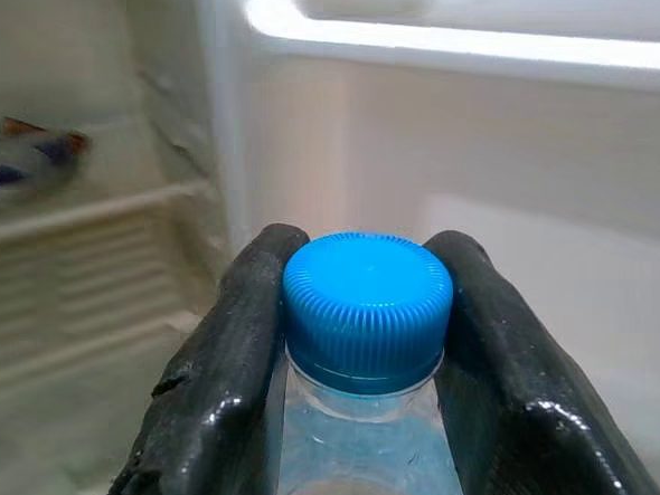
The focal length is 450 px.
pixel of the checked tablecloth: No checked tablecloth in view.
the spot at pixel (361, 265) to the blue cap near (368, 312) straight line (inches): 0.5
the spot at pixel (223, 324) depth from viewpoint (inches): 2.6
